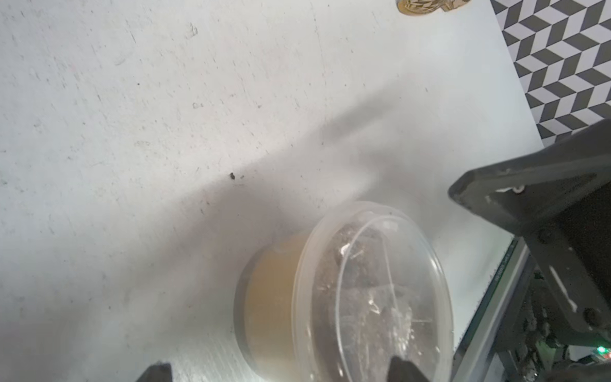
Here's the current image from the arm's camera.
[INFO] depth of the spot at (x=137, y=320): 0.13 m
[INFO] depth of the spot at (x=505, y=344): 0.32 m
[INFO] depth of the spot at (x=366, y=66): 0.27 m
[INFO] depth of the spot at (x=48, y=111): 0.11 m
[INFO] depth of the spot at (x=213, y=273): 0.15 m
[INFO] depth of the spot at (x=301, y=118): 0.21 m
